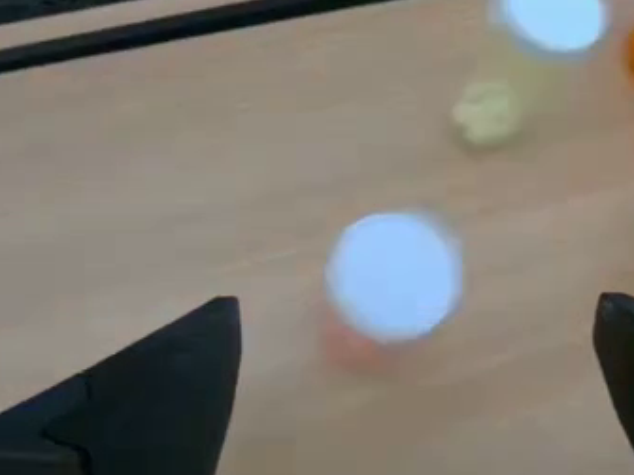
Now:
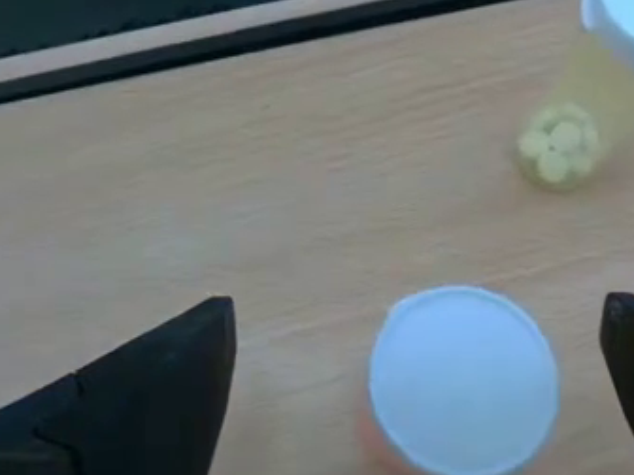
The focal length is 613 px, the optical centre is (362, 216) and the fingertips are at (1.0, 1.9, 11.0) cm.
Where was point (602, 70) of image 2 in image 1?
[510, 57]
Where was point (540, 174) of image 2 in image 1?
[469, 137]
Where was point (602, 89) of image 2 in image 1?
[511, 71]
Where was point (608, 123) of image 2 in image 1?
[519, 97]
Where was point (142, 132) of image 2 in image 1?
[134, 98]
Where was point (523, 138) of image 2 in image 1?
[456, 108]
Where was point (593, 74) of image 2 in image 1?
[504, 59]
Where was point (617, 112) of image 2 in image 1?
[525, 90]
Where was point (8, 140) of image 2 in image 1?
[17, 103]
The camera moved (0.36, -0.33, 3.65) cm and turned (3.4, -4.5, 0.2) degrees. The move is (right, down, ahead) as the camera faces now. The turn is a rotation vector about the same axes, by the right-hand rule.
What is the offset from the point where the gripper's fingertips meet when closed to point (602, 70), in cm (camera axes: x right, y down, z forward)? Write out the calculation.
In image 1: (510, 57)
Lens distortion: small
With the camera's turn undone = (510, 57) rotated by (-3.4, 4.5, -0.2) degrees = (559, 92)
Disparity in x = 559 − 602 = -43 px
Pixels from centre = 559 − 362 = 197 px
Depth = (focal length × move right − pixels from centre × move ahead) / disparity = (613 × 0.36 − 197 × 3.65) / (-43) = (220.68 − 719.05) / (-43) = -498.37 / (-43) = 11.6 cm
Right of the camera = (x − centre x) × depth / focal length = (602 − 362) × 11.6 / 613 = 4.5 cm
Down from the camera = (y − centre y) × depth / focal length = (70 − 216) × 11.6 / 613 = -2.8 cm
From the fingertips = (right, down, depth) − fingertips = (4.5, -2.8, 11.6) − (1.0, 1.9, 11.0) = (3.5, -4.7, 0.6) cm
Would closing now pinch that exact spot? no
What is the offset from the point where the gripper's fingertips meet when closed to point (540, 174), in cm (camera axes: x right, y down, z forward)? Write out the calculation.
In image 1: (469, 137)
Lens distortion: small
With the camera's turn undone = (469, 137) rotated by (-3.4, 4.5, -0.2) degrees = (518, 172)
Disparity in x = 518 − 540 = -22 px
Pixels from centre = 518 − 362 = 156 px
Depth = (focal length × move right − pixels from centre × move ahead) / disparity = (613 × 0.36 − 156 × 3.65) / (-22) = (220.68 − 569.4) / (-22) = -348.72 / (-22) = 15.9 cm
Right of the camera = (x − centre x) × depth / focal length = (540 − 362) × 15.9 / 613 = 4.6 cm
Down from the camera = (y − centre y) × depth / focal length = (174 − 216) × 15.9 / 613 = -1.1 cm
From the fingertips = (right, down, depth) − fingertips = (4.6, -1.1, 15.9) − (1.0, 1.9, 11.0) = (3.6, -3.0, 4.9) cm
Would closing now pinch that exact spot? no
